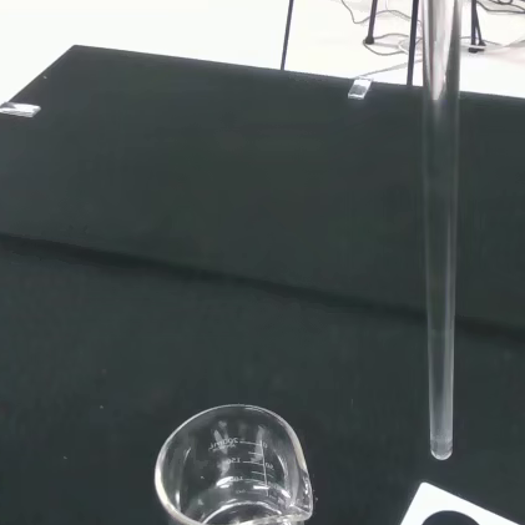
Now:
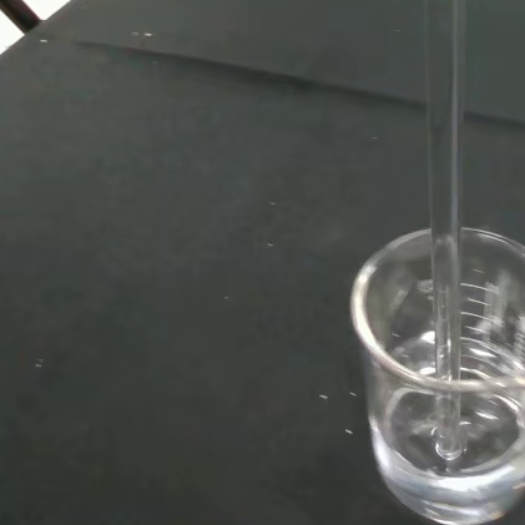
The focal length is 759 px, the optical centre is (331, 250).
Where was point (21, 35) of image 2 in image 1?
out of view
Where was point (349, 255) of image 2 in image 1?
[168, 413]
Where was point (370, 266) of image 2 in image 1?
[168, 444]
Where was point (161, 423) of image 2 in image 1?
out of view
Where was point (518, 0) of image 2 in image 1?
[309, 185]
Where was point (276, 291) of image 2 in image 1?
[105, 450]
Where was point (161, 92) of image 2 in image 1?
[5, 271]
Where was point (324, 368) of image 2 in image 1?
[144, 515]
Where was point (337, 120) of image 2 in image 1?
[160, 293]
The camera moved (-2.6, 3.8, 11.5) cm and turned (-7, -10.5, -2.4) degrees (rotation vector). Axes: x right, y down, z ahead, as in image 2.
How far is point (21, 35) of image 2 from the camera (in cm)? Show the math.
In image 1: out of view, so can't triangulate
Depth: about 58.1 cm
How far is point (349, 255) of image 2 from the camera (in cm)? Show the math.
In image 1: (168, 413)
Lens distortion: small
Without the rotation = (168, 413) rotated by (7, 10.5, 2.4) degrees = (307, 311)
Shift in y = 311 - 255 = 56 px
Pixels from centre = 311 - 250 = 61 px
Depth = (focal length * move down - pixels from centre * move ahead) / shift = (759 * 3.8 - 61 * 11.5) / 56 = (2884.2 - 701.5) / 56 = 2182.7 / 56 = 39.0 cm
